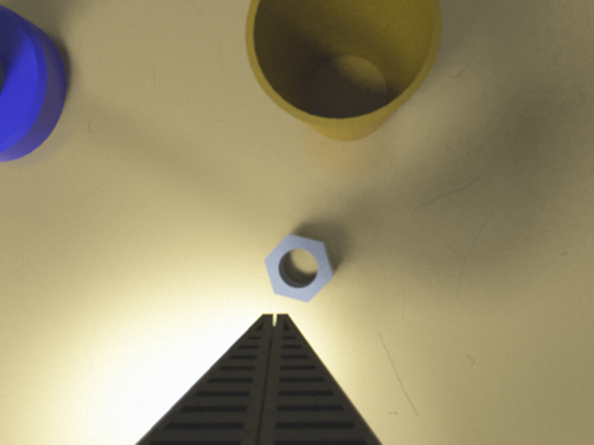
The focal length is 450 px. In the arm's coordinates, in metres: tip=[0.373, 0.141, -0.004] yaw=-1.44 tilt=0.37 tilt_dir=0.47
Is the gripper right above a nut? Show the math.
Nut: pixel (285, 282)
Going straight down, the gripper lands at: (296, 294)
Gap right in the picture ~ -0.006 m
Gap up in the picture ~ 0.005 m
Picture right, in the arm's axes = (cos(yaw), sin(yaw)) = (cos(-1.44), sin(-1.44)) = (0.130, -0.991)
Picture up, in the arm's axes = (-sin(yaw), cos(yaw)) = (0.991, 0.130)
Move = gap right * picture right + gap up * picture up = -0.006 * (0.130, -0.991) + 0.005 * (0.991, 0.130) = (0.004, 0.007) m
Goal = tip + move = (0.373, 0.141) + (0.004, 0.007) = (0.377, 0.148) m
Length of the move = sqrt(0.004**2 + 0.007**2) = 0.008 m
Lined up (within 0.02 m)? 0.008 < 0.02, so yes
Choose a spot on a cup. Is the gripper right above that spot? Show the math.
Cup: pixel (342, 58)
Going straight down, the gripper lands at: (296, 294)
Gap right in the picture ~ 0.024 m
Gap up in the picture ~ 0.124 m
Picture right, in the arm's axes = (cos(yaw), sin(yaw)) = (cos(-1.44), sin(-1.44)) = (0.130, -0.991)
Picture up, in the arm's axes = (-sin(yaw), cos(yaw)) = (0.991, 0.130)
Move = gap right * picture right + gap up * picture up = 0.024 * (0.130, -0.991) + 0.124 * (0.991, 0.130) = (0.126, -0.008) m
Goal = tip + move = (0.373, 0.141) + (0.126, -0.008) = (0.499, 0.133) m
Length of the move = sqrt(0.126**2 + (-0.008)**2) = 0.126 m
Lined up (within 0.02 m)? 0.126 >= 0.02, so no
